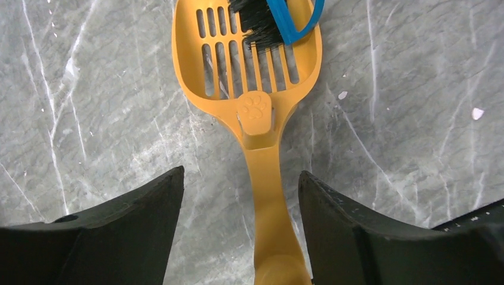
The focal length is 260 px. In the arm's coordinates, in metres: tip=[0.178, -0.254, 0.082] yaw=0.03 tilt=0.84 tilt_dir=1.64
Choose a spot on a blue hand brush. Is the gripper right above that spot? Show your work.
Blue hand brush: pixel (265, 15)
Where the gripper would land: (247, 160)
Error right in the picture ≈ 0.013 m
Error up in the picture ≈ 0.116 m
Picture right, in the arm's axes = (cos(yaw), sin(yaw)) = (cos(0.03), sin(0.03)) = (1.000, 0.030)
Picture up, in the arm's axes = (-sin(yaw), cos(yaw)) = (-0.030, 1.000)
Move = error right · picture right + error up · picture up = 0.013 · (1.000, 0.030) + 0.116 · (-0.030, 1.000) = (0.010, 0.116) m
Goal = tip + move = (0.178, -0.254) + (0.010, 0.116) = (0.188, -0.138) m
Distance to move = √(0.010² + 0.116²) = 0.116 m
Lined up (within 0.02 m)? 0.116 ≥ 0.02, so no
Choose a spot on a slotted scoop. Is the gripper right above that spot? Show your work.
Slotted scoop: pixel (242, 112)
Where the gripper would land: (247, 160)
Error right in the picture ≈ 0.001 m
Error up in the picture ≈ 0.035 m
Picture right, in the arm's axes = (cos(yaw), sin(yaw)) = (cos(0.03), sin(0.03)) = (1.000, 0.030)
Picture up, in the arm's axes = (-sin(yaw), cos(yaw)) = (-0.030, 1.000)
Move = error right · picture right + error up · picture up = 0.001 · (1.000, 0.030) + 0.035 · (-0.030, 1.000) = (0.000, 0.035) m
Goal = tip + move = (0.178, -0.254) + (0.000, 0.035) = (0.178, -0.219) m
Distance to move = √(0.000² + 0.035²) = 0.035 m
Lined up (within 0.02 m)? 0.035 ≥ 0.02, so no
